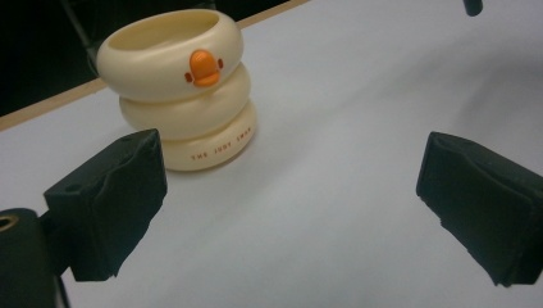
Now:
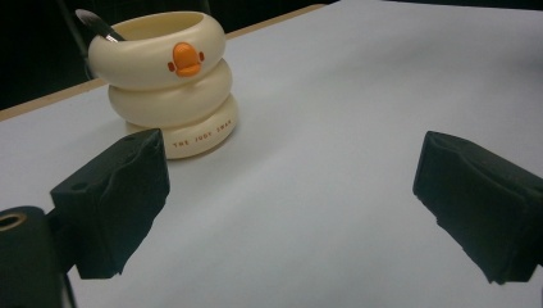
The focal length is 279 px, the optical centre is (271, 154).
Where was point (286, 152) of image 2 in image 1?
[310, 160]
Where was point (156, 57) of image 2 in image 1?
[172, 67]
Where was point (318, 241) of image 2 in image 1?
[355, 267]
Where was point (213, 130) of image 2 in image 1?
[232, 140]
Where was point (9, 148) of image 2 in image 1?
[19, 159]
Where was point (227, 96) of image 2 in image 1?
[246, 102]
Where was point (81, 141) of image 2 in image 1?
[92, 151]
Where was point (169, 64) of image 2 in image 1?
[186, 75]
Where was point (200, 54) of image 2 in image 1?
[219, 61]
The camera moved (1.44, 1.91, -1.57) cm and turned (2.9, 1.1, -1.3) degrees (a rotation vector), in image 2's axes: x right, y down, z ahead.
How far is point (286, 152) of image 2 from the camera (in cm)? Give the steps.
Same point in image 1: (310, 160)
Lens distortion: small
Corrected for the turn = (310, 160) rotated by (-2.9, -1.1, 1.3) degrees = (304, 175)
Shift in y = 175 - 152 = 23 px
Pixels from centre = 175 - 154 = 21 px
Depth = (focal length × move down - pixels from centre × move ahead) / shift = (279 × 1.91 - 21 × (-1.57)) / 23 = (532.89 - (-32.97)) / 23 = 565.86 / 23 = 24.6 cm
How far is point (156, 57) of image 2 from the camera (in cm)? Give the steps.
Same point in image 1: (172, 67)
Lens distortion: small
Corrected for the turn = (172, 67) rotated by (-2.9, -1.1, 1.3) degrees = (169, 79)
Shift in y = 79 - 57 = 22 px
Pixels from centre = 79 - 154 = -75 px
Depth = (focal length × move down - pixels from centre × move ahead) / shift = (279 × 1.91 - (-75) × (-1.57)) / 22 = (532.89 - 117.75) / 22 = 415.14 / 22 = 18.9 cm
